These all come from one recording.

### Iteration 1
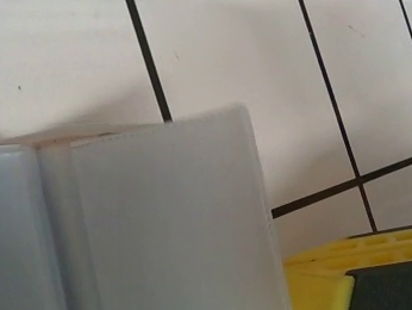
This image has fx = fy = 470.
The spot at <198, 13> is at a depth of 0.198 meters.
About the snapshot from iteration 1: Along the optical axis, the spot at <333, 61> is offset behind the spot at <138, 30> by 0.067 meters.

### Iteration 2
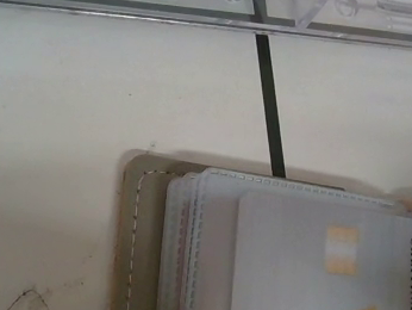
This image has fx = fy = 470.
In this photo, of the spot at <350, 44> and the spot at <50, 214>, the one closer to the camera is the spot at <50, 214>.
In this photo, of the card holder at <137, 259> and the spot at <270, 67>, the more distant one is the spot at <270, 67>.
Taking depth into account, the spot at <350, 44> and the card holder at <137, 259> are 0.089 meters apart.
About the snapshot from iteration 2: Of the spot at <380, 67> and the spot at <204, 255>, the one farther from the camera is the spot at <380, 67>.
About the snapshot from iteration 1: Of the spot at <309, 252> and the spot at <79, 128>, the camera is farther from the spot at <309, 252>.
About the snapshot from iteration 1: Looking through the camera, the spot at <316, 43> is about 0.240 meters away.
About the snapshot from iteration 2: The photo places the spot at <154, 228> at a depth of 0.102 meters.
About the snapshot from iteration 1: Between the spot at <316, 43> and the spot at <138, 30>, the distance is 0.101 meters.
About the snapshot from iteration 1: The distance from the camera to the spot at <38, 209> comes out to 0.129 meters.
